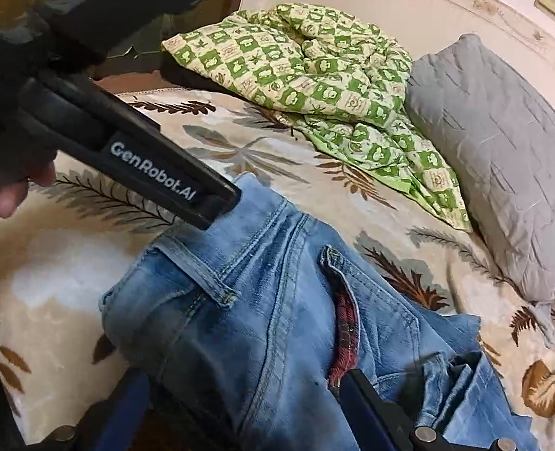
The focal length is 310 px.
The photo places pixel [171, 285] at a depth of 0.150 meters.
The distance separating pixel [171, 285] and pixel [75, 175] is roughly 0.229 meters.
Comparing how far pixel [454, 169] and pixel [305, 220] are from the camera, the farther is pixel [454, 169].
